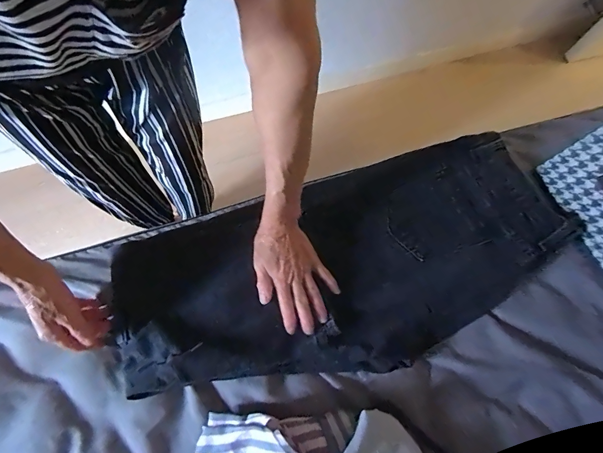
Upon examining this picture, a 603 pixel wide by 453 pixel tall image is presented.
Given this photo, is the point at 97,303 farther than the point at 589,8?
No

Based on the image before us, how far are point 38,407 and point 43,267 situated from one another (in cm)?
20.1

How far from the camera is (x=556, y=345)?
0.554 m

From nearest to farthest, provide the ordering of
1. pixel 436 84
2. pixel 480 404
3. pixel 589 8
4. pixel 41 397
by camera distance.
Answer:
pixel 41 397
pixel 480 404
pixel 589 8
pixel 436 84

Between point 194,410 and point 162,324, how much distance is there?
120mm

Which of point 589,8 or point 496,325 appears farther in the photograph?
point 589,8

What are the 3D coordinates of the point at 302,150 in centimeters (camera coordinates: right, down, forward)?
(-0.1, -9.0, 40.8)

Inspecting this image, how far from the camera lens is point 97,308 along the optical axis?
18.47 inches

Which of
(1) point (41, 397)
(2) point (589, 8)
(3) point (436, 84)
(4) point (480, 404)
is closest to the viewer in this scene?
(1) point (41, 397)

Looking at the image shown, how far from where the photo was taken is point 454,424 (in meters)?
0.495

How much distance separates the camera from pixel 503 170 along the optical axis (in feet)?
2.021

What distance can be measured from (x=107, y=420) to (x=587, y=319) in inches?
27.97

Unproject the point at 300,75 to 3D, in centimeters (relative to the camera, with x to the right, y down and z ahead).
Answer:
(-0.2, -13.8, 31.2)

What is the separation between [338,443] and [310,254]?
0.237m

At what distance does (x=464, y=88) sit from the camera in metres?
1.866

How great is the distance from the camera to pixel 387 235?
560 mm

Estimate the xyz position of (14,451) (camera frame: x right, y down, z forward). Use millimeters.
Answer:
(-369, 288, 396)

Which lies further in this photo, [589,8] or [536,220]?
[589,8]

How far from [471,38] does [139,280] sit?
1.929 metres

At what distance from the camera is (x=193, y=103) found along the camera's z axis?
57.0cm

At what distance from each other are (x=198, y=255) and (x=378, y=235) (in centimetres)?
28.8

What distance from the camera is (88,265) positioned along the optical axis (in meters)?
0.491

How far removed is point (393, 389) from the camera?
0.498 metres
